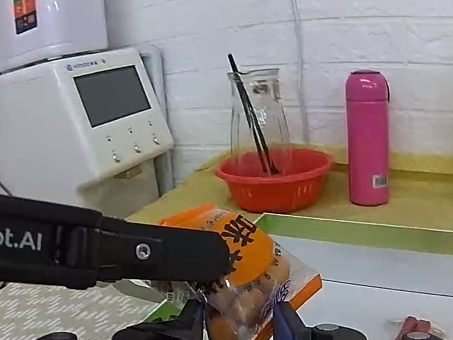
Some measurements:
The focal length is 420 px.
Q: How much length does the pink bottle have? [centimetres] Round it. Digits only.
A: 20
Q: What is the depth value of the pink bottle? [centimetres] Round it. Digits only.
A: 56
